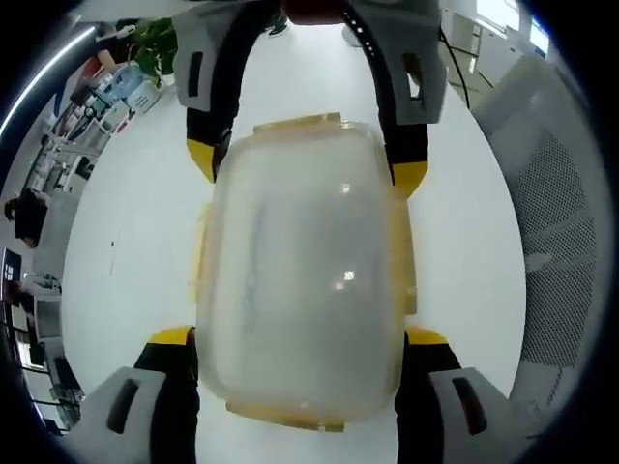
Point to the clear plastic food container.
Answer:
(302, 271)

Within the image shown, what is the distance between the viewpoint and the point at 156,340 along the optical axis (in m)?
0.068

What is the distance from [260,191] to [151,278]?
182mm

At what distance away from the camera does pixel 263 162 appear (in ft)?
0.569

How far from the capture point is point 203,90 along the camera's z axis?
3.03 inches

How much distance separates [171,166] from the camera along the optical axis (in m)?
0.256

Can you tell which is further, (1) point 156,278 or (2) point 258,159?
(1) point 156,278

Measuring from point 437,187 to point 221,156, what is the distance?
0.185m

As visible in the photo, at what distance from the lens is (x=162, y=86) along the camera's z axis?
1.541 ft

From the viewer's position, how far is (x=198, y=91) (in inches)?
3.04

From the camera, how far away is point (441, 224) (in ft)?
0.489

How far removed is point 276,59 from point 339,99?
24.2 centimetres

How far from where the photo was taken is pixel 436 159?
0.552ft

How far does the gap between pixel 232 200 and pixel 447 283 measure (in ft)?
0.639

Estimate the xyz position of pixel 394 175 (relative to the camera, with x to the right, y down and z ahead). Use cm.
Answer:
(5.0, -3.3, 10.4)

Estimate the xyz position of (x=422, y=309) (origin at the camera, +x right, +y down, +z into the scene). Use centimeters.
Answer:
(9.1, 5.9, 13.3)

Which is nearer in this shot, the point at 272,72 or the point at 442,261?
the point at 442,261

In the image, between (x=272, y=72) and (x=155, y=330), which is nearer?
(x=155, y=330)
